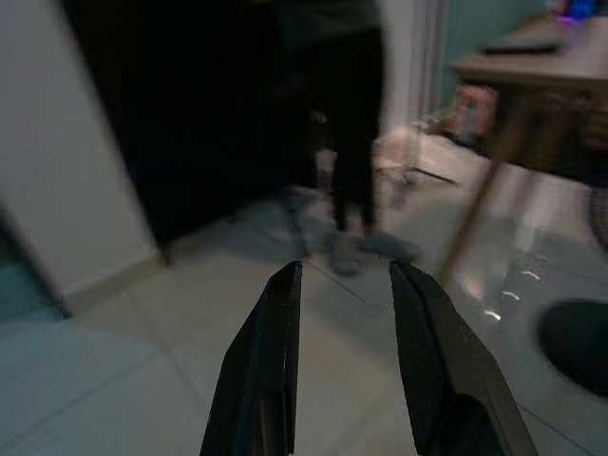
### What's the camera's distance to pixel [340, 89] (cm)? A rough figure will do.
101 cm.

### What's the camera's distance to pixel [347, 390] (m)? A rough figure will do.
0.87 m.

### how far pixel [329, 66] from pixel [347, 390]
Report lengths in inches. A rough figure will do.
31 in.

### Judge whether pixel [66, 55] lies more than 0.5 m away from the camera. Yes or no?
Yes.

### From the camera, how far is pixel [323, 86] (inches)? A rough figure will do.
40 in.

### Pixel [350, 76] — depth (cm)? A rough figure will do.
100 cm.

